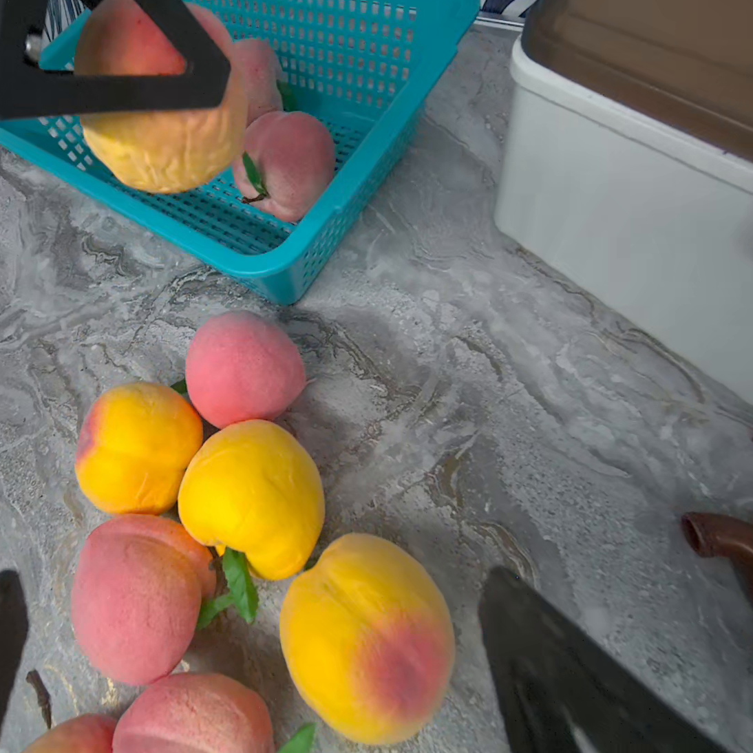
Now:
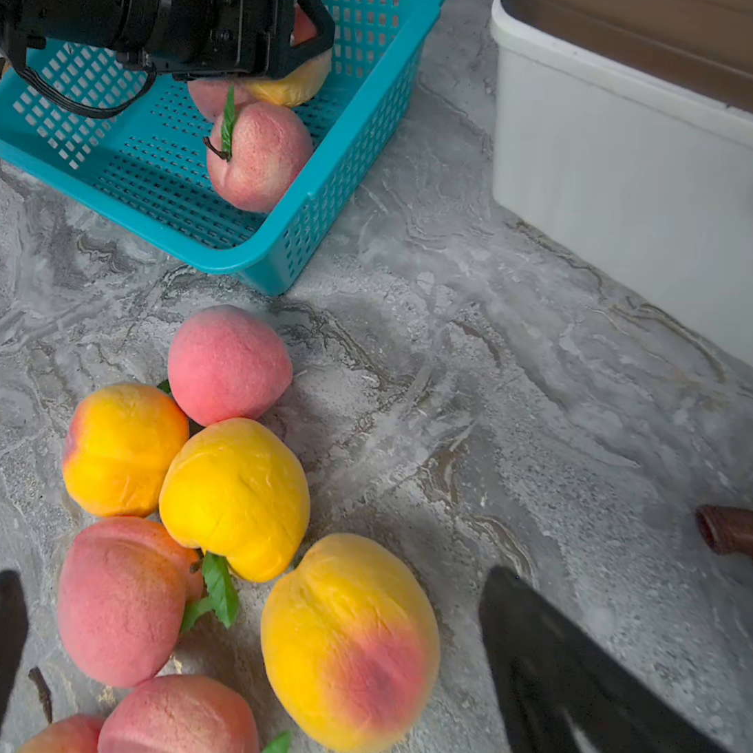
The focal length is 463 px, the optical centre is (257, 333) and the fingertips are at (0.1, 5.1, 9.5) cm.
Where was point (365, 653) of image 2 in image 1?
[391, 644]
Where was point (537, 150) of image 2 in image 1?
[544, 182]
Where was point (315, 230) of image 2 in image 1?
[331, 244]
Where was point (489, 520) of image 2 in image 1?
[493, 525]
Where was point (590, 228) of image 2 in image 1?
[592, 257]
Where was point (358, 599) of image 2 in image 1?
[383, 593]
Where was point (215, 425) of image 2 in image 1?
[234, 425]
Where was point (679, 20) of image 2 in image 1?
[684, 76]
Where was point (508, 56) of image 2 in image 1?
[525, 95]
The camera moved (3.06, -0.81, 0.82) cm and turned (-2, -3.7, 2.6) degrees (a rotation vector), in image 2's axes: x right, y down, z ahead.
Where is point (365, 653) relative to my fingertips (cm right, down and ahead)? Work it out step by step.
Same point in image 1: (391, 644)
Lens distortion: small
Without the rotation = (391, 644) rotated by (2, 3.7, -2.6) degrees = (434, 621)
Disparity in x = 434 − 365 = 69 px
Pixels from centre = 434 − 257 = 177 px
Depth = (focal length × move right − pixels from centre × move ahead) / disparity = (463 × 3.06 − 177 × 0.82) / 69 = (1416.78 − 145.14) / 69 = 1271.64 / 69 = 18.4 cm
Right of the camera ≈ 4.4 cm
Down from the camera ≈ 11.9 cm
From the fingertips = (right, down, depth) − fingertips = (4.4, 11.9, 18.4) − (0.1, 5.1, 9.5) = (4.3, 6.8, 8.9) cm
Between the fingers? no
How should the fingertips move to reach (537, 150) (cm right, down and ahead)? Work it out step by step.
Same point in image 1: (544, 182)
Lens distortion: small
Without the rotation = (544, 182) rotated by (2, 3.7, -2.6) degrees = (583, 142)
Disparity in x = 583 − 537 = 46 px
Pixels from centre = 583 − 257 = 326 px
Depth = (focal length × move right − pixels from centre × move ahead) / disparity = (463 × 3.06 − 326 × 0.82) / 46 = (1416.78 − 267.32) / 46 = 1149.46 / 46 = 25.0 cm
Right of the camera ≈ 15.2 cm
Down from the camera ≈ -9.2 cm
From the fingertips = (right, down, depth) − fingertips = (15.2, -9.2, 25.0) − (0.1, 5.1, 9.5) = (15.1, -14.3, 15.5) cm
Between the fingers? no
